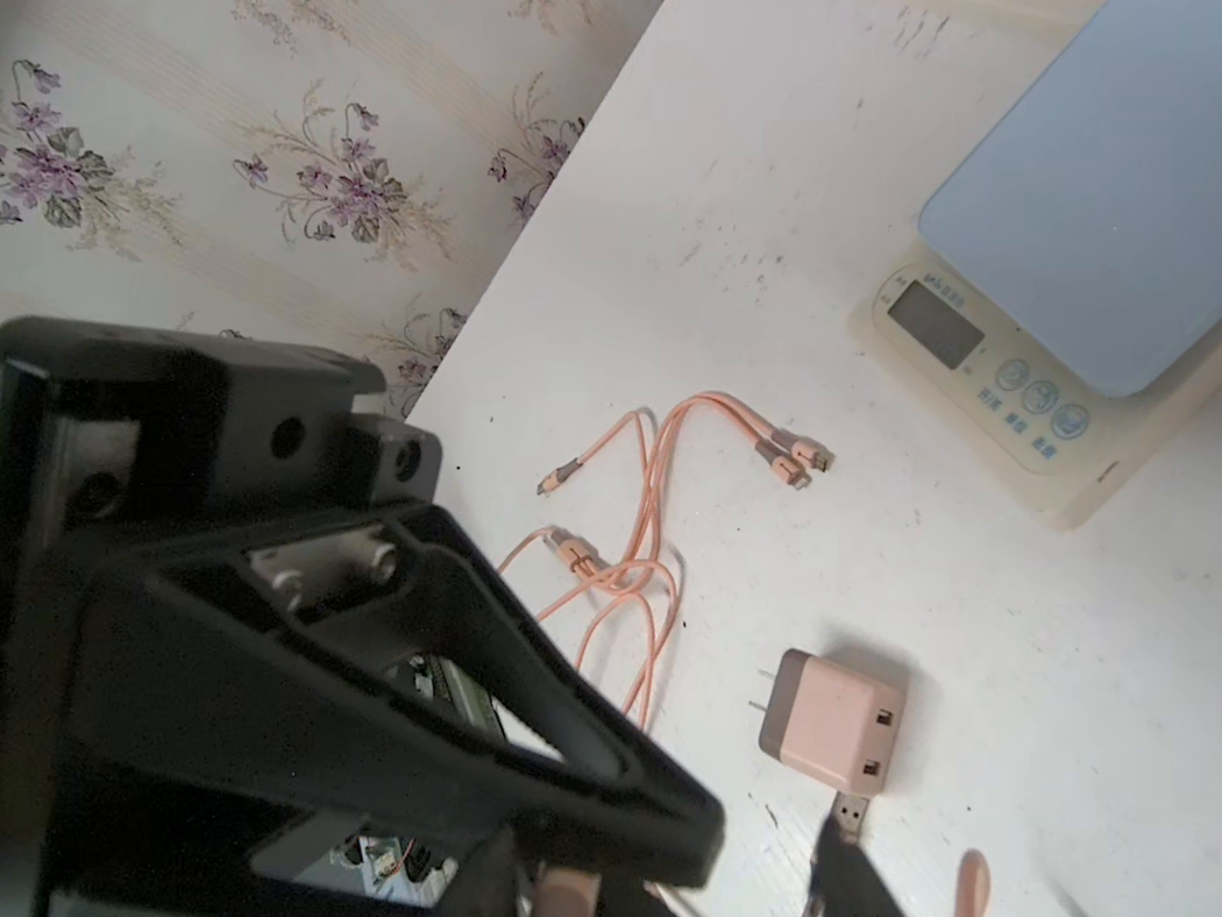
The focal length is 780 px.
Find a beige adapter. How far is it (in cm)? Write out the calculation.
Position in the image: (833, 710)
Endpoints: (770, 702), (893, 749)
Apparent size = √((893 − 770)² + (749 − 702)²) = 132 px
True size ≈ 4.9 cm
Depth = focal length × true size ÷ apparent size = 780 × 4.9 ÷ 132 = 29.0 cm
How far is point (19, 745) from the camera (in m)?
0.097
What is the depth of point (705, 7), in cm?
58.8
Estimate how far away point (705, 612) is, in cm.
39.2
